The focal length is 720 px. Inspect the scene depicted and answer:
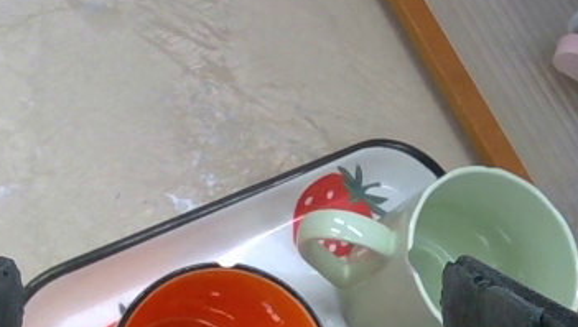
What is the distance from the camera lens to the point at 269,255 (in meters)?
0.379

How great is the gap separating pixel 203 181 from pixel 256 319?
10.3 cm

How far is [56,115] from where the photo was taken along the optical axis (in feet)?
1.217

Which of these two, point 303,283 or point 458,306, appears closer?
point 458,306

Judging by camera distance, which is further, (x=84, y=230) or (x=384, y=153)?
(x=384, y=153)

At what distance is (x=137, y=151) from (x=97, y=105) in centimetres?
3.3

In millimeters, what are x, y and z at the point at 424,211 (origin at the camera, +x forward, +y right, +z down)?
(352, 65, 23)

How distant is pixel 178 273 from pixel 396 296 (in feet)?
0.348

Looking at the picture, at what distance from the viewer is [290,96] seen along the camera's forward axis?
0.425m

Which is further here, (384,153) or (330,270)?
(384,153)

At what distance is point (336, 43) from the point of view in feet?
1.478

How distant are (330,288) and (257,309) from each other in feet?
0.303

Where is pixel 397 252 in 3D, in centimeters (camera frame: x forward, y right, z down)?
(31.7, 4.7, 3.9)

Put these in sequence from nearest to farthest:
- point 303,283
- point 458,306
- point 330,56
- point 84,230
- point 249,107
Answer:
point 458,306, point 84,230, point 303,283, point 249,107, point 330,56

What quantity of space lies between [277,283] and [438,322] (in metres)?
0.076

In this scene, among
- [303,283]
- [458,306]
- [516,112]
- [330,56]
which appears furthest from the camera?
[516,112]

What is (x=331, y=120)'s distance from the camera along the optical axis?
1.404 feet

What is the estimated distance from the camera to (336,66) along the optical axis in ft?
1.457

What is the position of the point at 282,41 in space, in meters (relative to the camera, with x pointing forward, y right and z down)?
(0.437, -0.005, -0.073)

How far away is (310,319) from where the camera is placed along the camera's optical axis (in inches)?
10.96

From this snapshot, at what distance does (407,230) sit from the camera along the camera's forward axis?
31.1cm

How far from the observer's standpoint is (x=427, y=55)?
0.445 metres

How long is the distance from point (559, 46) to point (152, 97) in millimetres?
262
